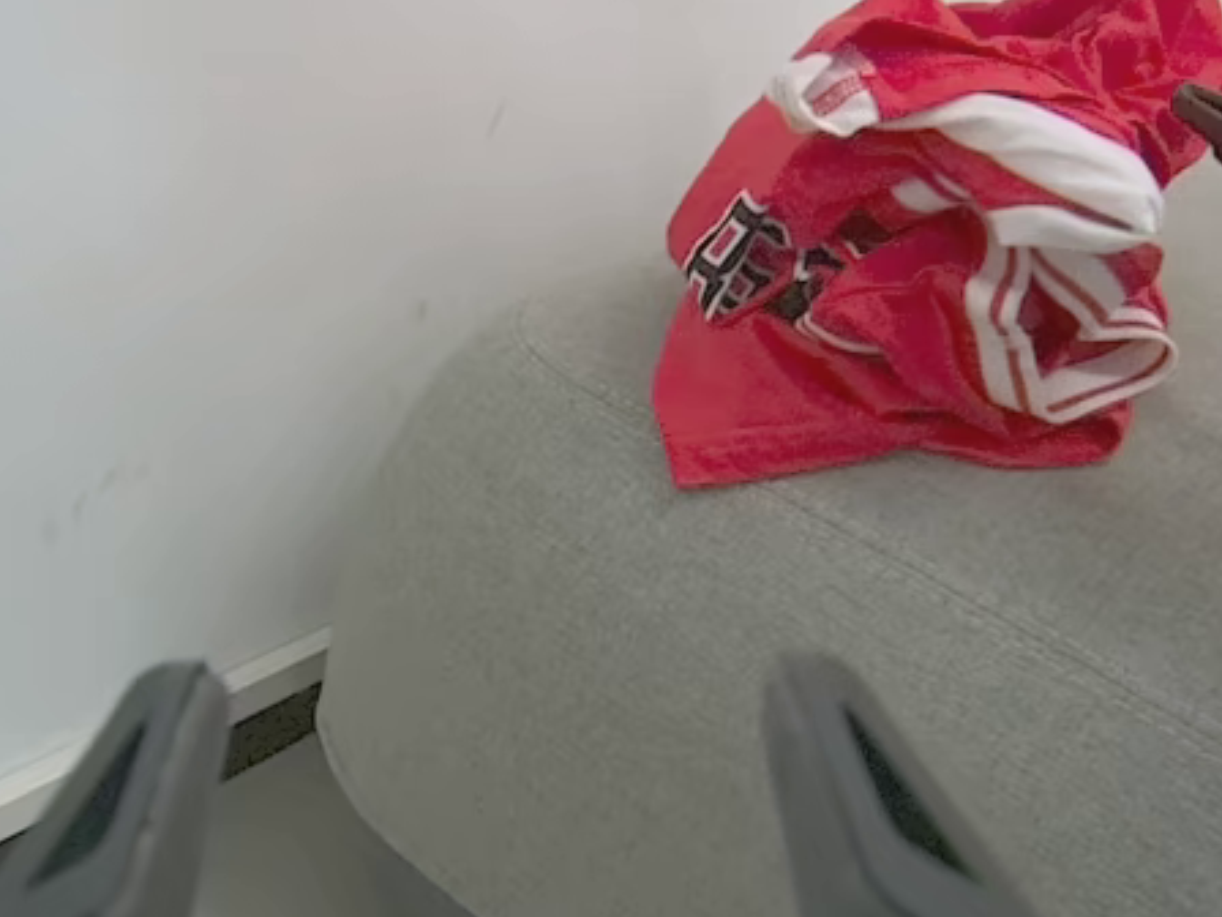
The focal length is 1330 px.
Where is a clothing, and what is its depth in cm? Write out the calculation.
Location: (942, 263)
Edges: (668, 227), (1164, 201)
Size in pixels = √((1164 - 668)² + (227 - 201)²) = 497 px
Actual size ≈ 15.2 cm
Depth = focal length · actual size / size in pixels = 1330 · 15.2 / 497 = 40.7 cm
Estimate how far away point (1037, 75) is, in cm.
39.2
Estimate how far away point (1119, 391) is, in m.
0.438
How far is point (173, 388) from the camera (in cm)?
56.9
